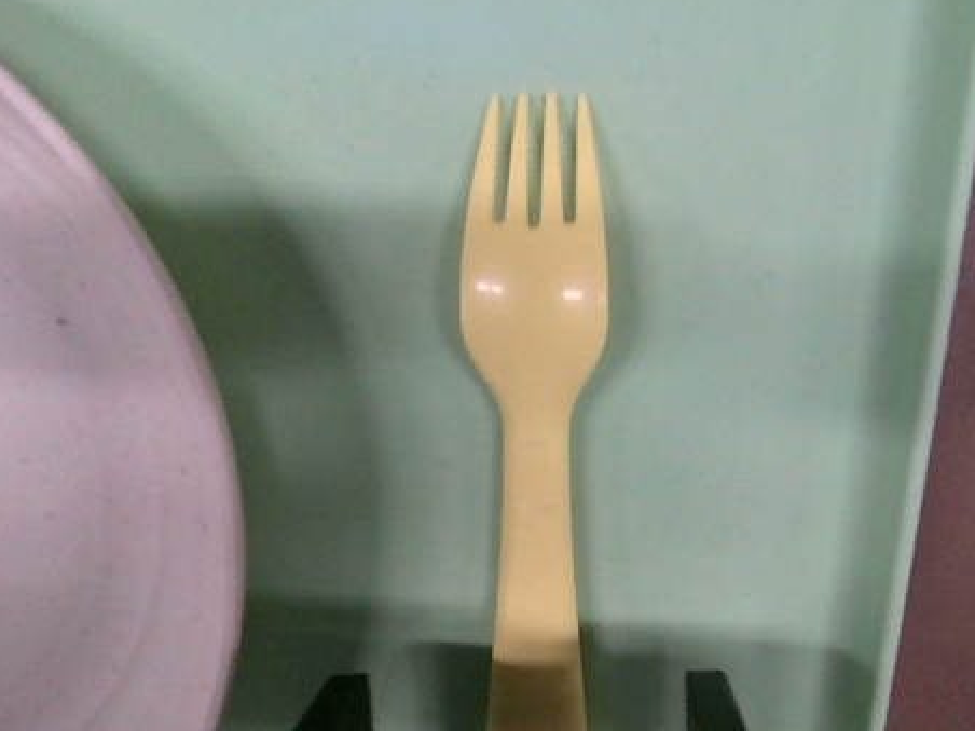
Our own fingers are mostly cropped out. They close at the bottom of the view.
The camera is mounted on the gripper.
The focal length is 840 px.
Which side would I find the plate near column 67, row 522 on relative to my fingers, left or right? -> left
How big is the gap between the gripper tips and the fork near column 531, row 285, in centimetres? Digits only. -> 8.4
